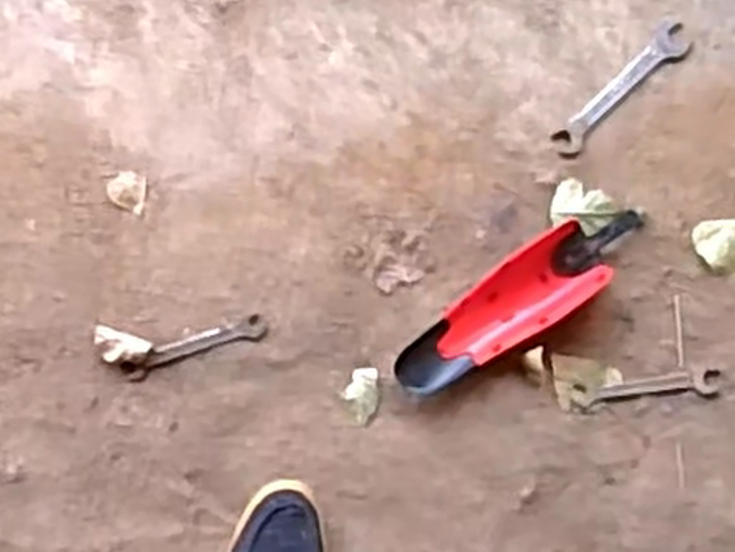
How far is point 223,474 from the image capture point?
3.771 feet

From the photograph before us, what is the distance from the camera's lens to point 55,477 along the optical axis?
115.1cm

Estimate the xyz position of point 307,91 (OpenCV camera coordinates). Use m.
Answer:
(-0.061, -0.189, 1.122)

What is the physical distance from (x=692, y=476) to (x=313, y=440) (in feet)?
1.275

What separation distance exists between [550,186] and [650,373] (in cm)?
21.5

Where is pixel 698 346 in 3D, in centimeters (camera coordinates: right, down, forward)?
(33.3, 7.1, 109.7)

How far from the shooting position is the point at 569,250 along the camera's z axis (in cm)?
111.8

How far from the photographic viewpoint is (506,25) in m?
1.118

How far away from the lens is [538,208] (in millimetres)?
1125

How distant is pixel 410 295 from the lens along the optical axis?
1137 millimetres

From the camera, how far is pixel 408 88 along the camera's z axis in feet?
3.697

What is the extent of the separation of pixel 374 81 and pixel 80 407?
45.6 cm

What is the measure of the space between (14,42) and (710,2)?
720 mm

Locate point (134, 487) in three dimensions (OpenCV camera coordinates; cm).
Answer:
(-24.3, 22.1, 115.3)

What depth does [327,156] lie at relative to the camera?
113.1 cm

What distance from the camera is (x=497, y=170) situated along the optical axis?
1.126 meters

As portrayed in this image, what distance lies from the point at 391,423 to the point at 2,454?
0.409 metres

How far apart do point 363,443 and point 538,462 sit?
0.590 ft
